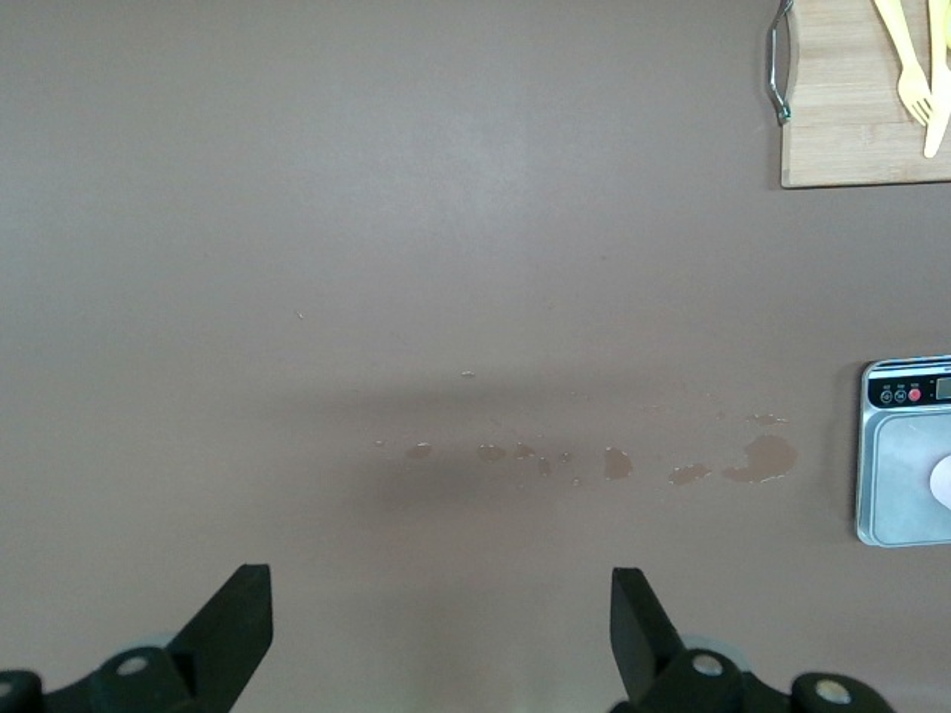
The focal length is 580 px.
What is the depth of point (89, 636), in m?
0.63
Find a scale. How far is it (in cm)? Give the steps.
Location: (898, 484)
Edge pixels: (902, 360), (902, 545)
Size in pixels = 545 − 360 = 185 px
Actual size ≈ 19.5 cm
Distance from the camera = focal length × actual size ÷ size in pixels = 580 × 19.5 ÷ 185 = 61.1 cm
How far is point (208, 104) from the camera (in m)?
0.54
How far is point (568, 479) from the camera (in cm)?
61.3
